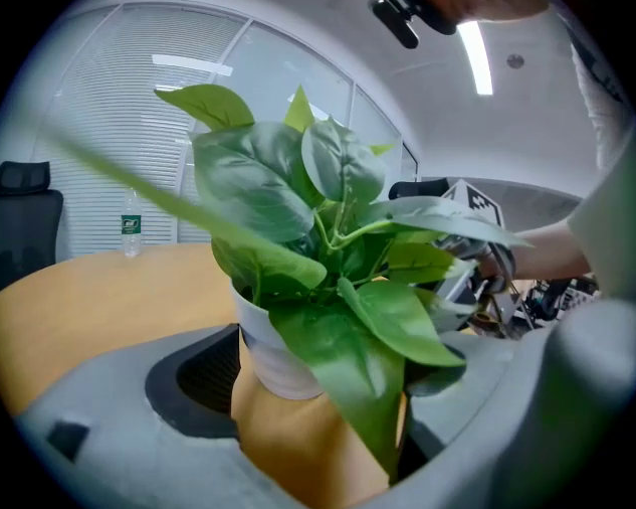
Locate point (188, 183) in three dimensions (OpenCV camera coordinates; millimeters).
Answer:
(-654, -355, 583)

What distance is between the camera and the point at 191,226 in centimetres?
64.9

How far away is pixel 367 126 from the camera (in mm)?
1250

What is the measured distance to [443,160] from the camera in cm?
205.0

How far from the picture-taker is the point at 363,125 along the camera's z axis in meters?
1.210

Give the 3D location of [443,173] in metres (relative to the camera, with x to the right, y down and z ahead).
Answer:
(2.296, -1.473, 2.094)

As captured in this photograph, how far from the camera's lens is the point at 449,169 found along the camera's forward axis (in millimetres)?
1995

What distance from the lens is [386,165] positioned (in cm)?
158.4

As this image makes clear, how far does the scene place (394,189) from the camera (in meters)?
0.810

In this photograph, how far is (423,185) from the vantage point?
67.2 centimetres

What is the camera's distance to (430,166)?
2266 mm

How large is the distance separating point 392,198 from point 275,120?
2.877 feet

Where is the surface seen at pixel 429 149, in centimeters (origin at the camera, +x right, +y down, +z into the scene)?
(221.0, -207.6, 222.6)
